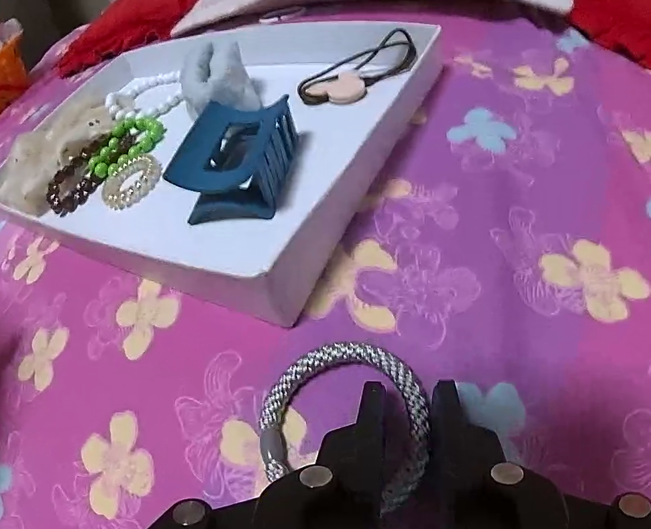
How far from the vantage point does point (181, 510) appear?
69 millimetres

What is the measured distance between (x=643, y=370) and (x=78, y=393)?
0.228m

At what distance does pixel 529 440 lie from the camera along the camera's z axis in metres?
0.106

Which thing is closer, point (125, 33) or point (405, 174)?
point (405, 174)

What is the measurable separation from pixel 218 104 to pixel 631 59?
12.15 inches

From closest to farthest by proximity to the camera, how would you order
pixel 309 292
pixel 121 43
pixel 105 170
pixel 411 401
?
pixel 411 401
pixel 309 292
pixel 105 170
pixel 121 43

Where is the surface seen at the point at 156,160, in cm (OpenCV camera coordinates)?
(-10.8, -6.5, 23.9)

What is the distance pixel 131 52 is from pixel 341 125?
292 mm

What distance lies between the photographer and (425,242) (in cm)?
16.2

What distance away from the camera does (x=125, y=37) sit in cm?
48.5

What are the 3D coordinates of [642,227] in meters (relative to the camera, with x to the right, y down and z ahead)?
(0.136, -0.019, 0.141)

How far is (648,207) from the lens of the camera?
0.464ft

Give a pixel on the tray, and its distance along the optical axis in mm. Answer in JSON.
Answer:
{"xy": [330, 231], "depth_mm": 157}

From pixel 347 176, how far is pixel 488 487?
0.118 m

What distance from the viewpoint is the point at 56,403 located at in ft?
0.514

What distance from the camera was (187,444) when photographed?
133 millimetres

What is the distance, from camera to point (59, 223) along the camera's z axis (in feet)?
0.792

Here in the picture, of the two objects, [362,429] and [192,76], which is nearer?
[362,429]

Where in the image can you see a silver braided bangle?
(330, 359)
